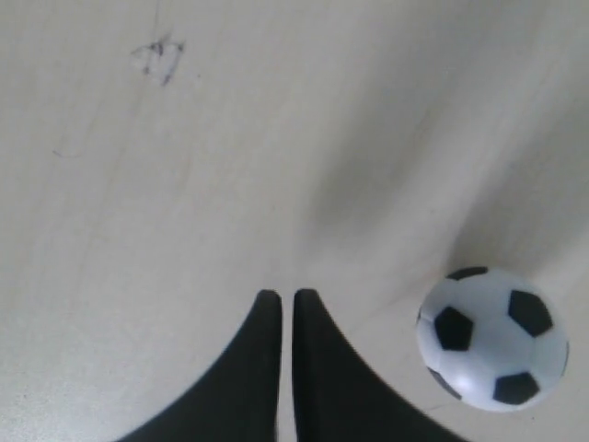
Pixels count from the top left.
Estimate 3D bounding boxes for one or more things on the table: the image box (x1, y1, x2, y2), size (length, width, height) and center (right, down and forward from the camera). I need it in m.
black and white ball: [417, 267, 569, 412], [0.031, 0.024, 0.035], [0.047, 0.026, 0.118] m

